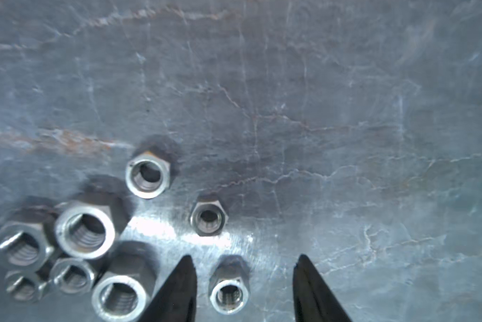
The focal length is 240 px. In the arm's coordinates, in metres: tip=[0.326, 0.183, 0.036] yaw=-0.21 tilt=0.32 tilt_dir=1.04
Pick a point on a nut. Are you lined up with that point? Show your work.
Nut: pixel (122, 292)
Spot straight below the gripper: (238, 235)
Gap right in the picture ≈ -0.056 m
Gap up in the picture ≈ -0.023 m
Picture right, in the arm's axes = (cos(yaw), sin(yaw)) = (cos(-0.21), sin(-0.21)) = (0.978, -0.208)
Picture up, in the arm's axes = (-sin(yaw), cos(yaw)) = (0.208, 0.978)
Move = gap right * picture right + gap up * picture up = -0.056 * (0.978, -0.208) + (-0.023) * (0.208, 0.978) = (-0.060, -0.011) m
Goal = tip + move = (0.326, 0.183) + (-0.060, -0.011) = (0.266, 0.172) m
Length of the move = sqrt((-0.060)^2 + (-0.011)^2) = 0.061 m
Lined up (within 0.02 m)? 0.061 >= 0.02, so no
